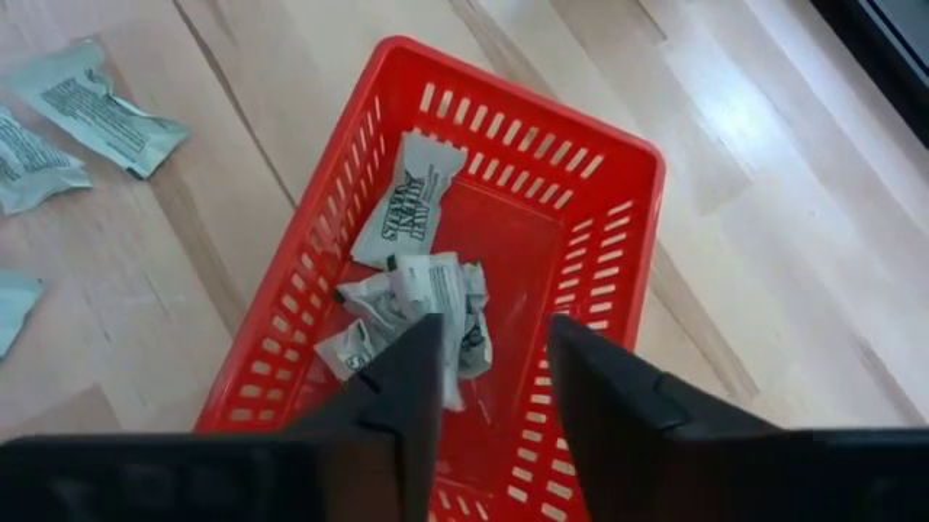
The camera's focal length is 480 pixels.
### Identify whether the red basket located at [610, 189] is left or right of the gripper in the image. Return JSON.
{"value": "right"}

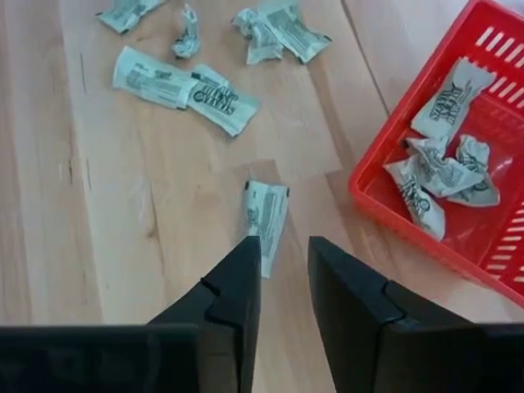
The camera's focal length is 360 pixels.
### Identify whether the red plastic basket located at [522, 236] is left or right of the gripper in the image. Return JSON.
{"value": "right"}

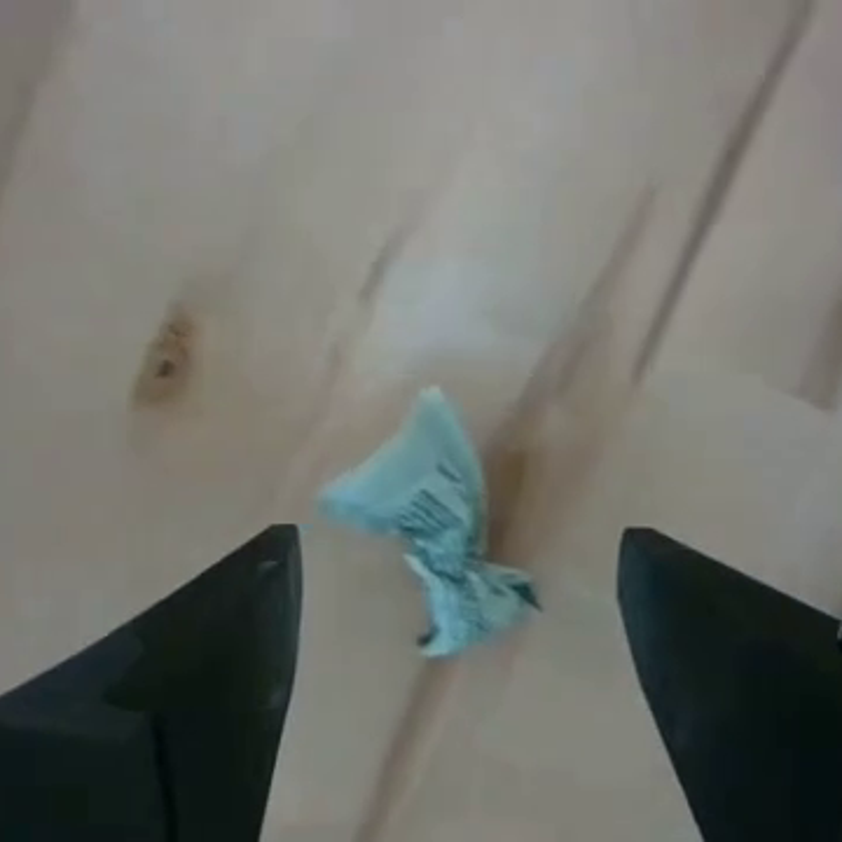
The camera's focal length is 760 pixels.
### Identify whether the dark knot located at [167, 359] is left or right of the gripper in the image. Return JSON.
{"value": "left"}

